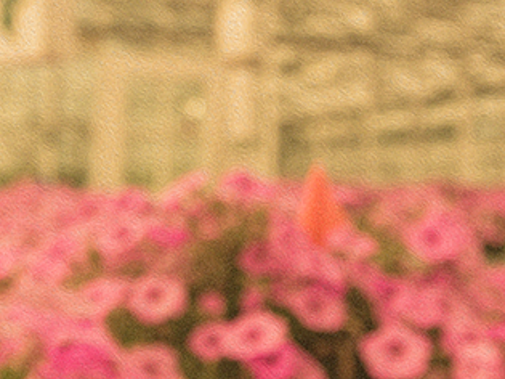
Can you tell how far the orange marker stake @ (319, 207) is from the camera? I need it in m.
0.88 metres
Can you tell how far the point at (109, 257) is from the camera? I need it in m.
0.81 metres
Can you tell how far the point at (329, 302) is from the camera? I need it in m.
0.78 metres
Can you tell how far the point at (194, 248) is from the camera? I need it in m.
0.81 metres
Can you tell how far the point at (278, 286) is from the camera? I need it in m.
0.79 metres
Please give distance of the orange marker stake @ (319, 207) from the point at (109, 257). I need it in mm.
179 millimetres
